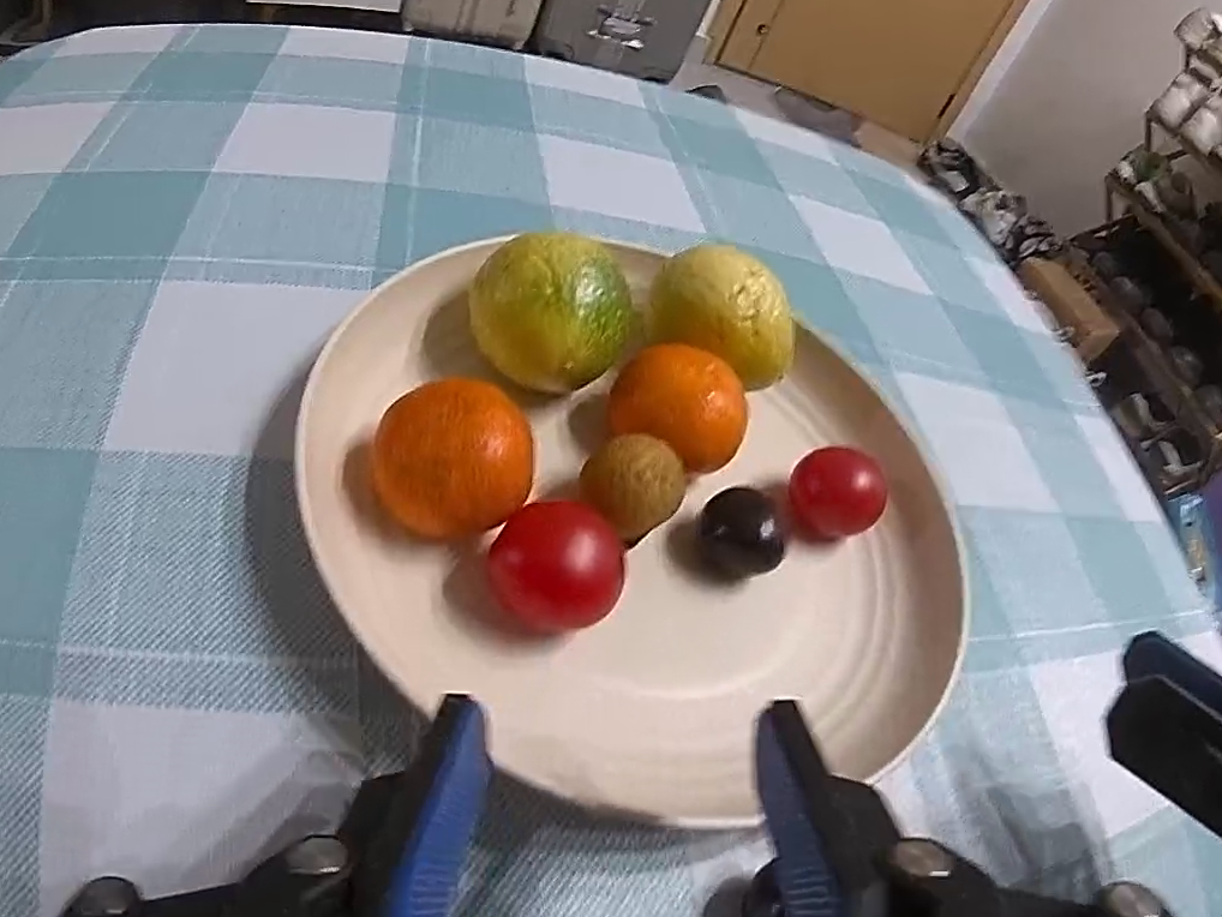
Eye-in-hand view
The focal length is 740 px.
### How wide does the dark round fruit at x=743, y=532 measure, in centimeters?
2.7

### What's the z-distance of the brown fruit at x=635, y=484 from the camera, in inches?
7.9

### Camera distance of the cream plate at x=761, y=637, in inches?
8.6

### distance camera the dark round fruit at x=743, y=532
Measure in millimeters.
214

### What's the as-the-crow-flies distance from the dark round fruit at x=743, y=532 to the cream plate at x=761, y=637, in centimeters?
3.3

